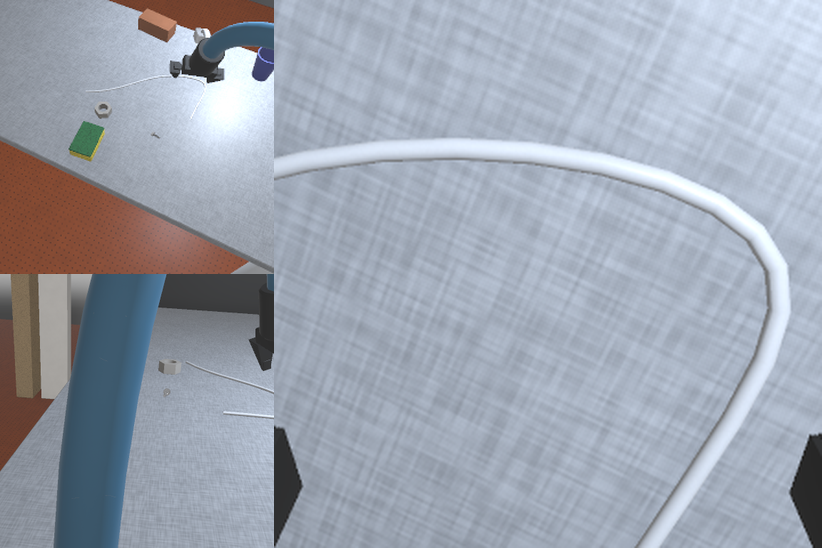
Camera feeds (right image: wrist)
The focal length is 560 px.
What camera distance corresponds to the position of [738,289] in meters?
0.130

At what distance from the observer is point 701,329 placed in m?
0.133

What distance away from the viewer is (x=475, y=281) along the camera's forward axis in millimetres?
137

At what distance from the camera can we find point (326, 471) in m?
0.156

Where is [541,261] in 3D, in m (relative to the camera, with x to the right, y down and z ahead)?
(-0.002, -0.003, 0.134)

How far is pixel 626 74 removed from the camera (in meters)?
0.122

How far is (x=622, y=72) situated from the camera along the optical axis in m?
0.122

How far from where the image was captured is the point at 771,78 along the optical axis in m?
0.119

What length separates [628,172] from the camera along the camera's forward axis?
122mm

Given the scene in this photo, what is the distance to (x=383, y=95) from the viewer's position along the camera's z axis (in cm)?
13.0
